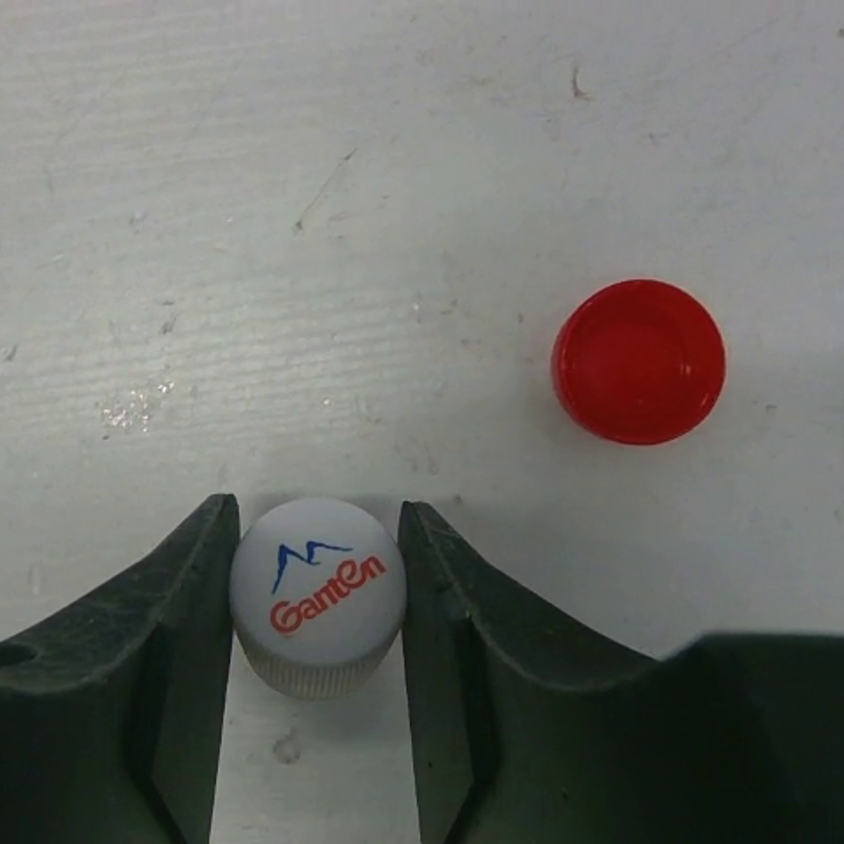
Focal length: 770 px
If image x increased to the left instead, would the x of the red cap at (637, 356) minus the x of the white Ganten cap at (315, 570) be positive or negative? negative
If someone behind the camera can't find the red cap at (637, 356), should I say check to the right or left of the white Ganten cap at (315, 570)? right
